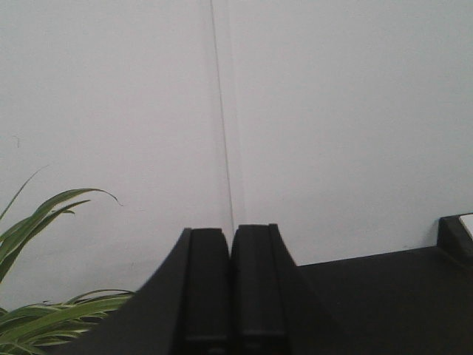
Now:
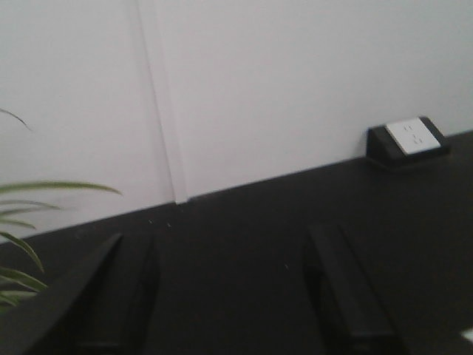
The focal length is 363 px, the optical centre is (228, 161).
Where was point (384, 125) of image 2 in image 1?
[457, 217]
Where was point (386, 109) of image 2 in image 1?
[460, 201]
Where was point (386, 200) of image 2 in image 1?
[460, 304]
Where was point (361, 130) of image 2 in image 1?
[432, 220]
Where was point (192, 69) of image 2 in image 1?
[266, 156]
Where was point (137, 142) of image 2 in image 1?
[210, 220]
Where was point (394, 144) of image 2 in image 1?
[468, 239]
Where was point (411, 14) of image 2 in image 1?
out of view
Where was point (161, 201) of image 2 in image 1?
hidden
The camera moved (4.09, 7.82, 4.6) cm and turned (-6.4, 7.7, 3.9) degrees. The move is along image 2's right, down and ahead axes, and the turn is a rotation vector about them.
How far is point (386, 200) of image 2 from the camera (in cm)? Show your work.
Same point in image 1: (460, 304)
Lens distortion: small
Corrected for the turn = (460, 304) rotated by (6.4, -7.7, -3.9) degrees = (397, 238)
Disparity in y = 238 - 200 = 38 px
Pixels from centre = 238 - 161 = 77 px
Depth = (focal length * move down - pixels from centre * move ahead) / disparity = (363 * 7.82 - 77 * 4.6) / 38 = (2838.66 - 354.2) / 38 = 2484.46 / 38 = 65.4 cm
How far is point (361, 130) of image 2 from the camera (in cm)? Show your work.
Same point in image 1: (432, 220)
Lens distortion: small
Corrected for the turn = (432, 220) rotated by (6.4, -7.7, -3.9) degrees = (372, 165)
Disparity in y = 165 - 130 = 35 px
Pixels from centre = 165 - 161 = 4 px
Depth = (focal length * move down - pixels from centre * move ahead) / disparity = (363 * 7.82 - 4 * 4.6) / 35 = (2838.66 - 18.4) / 35 = 2820.26 / 35 = 80.6 cm
